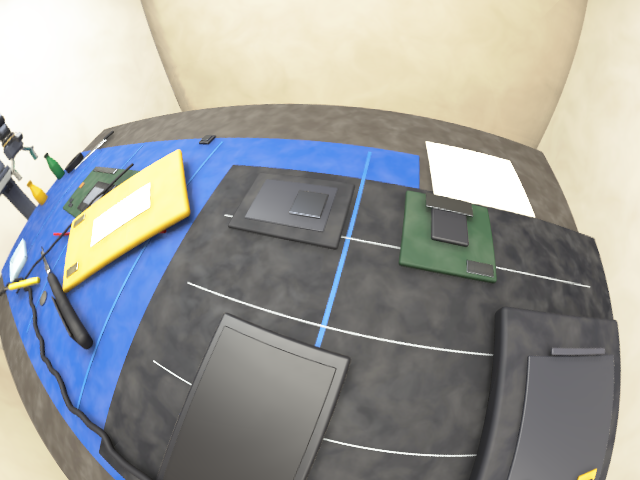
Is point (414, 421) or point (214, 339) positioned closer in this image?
point (414, 421)

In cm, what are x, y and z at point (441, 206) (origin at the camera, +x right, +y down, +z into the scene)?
(18.5, -5.1, 34.2)

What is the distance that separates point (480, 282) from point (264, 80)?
95.13 inches

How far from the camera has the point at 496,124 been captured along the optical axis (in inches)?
63.75

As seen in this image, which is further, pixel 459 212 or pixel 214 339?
pixel 459 212

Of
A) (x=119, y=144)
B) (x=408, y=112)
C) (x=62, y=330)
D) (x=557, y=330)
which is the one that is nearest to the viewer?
(x=557, y=330)

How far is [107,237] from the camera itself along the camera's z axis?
368 mm

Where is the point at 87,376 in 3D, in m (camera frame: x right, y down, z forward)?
(-0.394, 0.231, 0.236)

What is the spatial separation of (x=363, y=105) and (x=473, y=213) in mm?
1995

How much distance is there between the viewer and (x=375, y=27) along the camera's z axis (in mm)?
1331

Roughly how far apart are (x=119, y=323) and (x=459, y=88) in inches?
92.40

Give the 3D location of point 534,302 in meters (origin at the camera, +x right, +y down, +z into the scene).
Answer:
(0.317, 0.092, 0.259)

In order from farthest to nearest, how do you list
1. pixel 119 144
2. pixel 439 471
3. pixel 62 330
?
pixel 119 144 → pixel 62 330 → pixel 439 471

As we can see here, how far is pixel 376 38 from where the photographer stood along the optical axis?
55.42 inches

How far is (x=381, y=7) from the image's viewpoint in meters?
1.177

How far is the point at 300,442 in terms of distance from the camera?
19.6 cm

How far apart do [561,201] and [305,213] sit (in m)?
0.575

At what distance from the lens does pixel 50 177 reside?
1.050 meters

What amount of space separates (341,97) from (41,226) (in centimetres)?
227.1

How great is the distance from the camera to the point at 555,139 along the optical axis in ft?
3.935

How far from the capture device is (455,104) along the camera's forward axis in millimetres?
1646

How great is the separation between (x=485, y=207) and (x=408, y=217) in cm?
16.0

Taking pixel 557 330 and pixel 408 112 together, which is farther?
pixel 408 112
